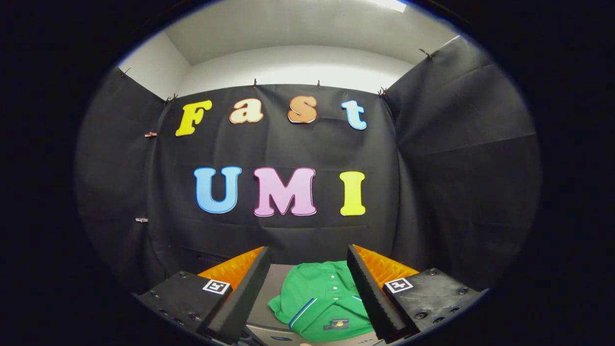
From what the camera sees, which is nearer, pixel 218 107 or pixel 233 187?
pixel 233 187

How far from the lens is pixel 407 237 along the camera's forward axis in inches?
29.71

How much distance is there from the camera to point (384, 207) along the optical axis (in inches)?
34.93

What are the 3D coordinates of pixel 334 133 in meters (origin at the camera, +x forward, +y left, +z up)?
(0.987, -0.167, 0.288)

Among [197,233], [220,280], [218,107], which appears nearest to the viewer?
[220,280]

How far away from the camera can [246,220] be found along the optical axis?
799 mm

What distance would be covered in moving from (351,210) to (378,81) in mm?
1437

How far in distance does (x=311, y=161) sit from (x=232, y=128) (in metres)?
0.56

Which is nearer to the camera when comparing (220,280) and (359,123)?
(220,280)

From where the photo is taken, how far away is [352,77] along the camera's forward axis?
123.2cm

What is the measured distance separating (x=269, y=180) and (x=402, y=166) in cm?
82.5

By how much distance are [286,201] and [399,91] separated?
1167 mm

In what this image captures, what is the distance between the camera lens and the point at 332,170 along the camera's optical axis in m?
0.93

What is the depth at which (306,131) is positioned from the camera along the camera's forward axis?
3.183 feet

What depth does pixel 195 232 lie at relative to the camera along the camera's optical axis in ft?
2.39

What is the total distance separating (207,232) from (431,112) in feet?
4.87

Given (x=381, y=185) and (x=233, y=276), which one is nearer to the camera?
(x=233, y=276)

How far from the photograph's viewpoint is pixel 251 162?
87.7 centimetres

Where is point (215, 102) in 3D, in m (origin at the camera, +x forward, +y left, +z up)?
(0.936, 0.674, 0.596)

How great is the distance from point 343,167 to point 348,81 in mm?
969

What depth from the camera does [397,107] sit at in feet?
3.18

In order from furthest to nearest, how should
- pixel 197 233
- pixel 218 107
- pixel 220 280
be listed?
pixel 218 107 → pixel 197 233 → pixel 220 280

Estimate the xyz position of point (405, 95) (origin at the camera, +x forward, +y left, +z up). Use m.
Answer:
(0.833, -0.667, 0.626)
